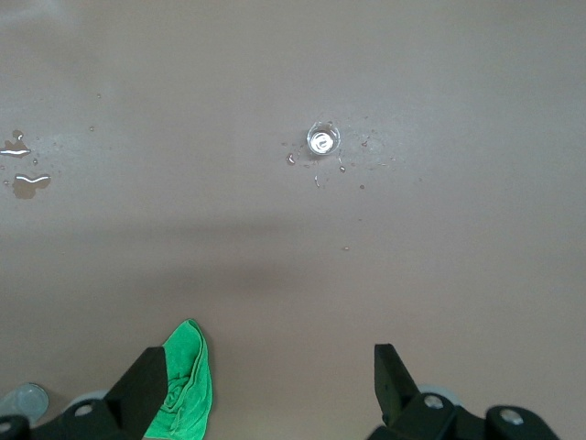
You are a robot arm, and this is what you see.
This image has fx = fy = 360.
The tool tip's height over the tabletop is 46.3cm.
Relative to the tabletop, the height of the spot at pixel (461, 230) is 0.0cm.
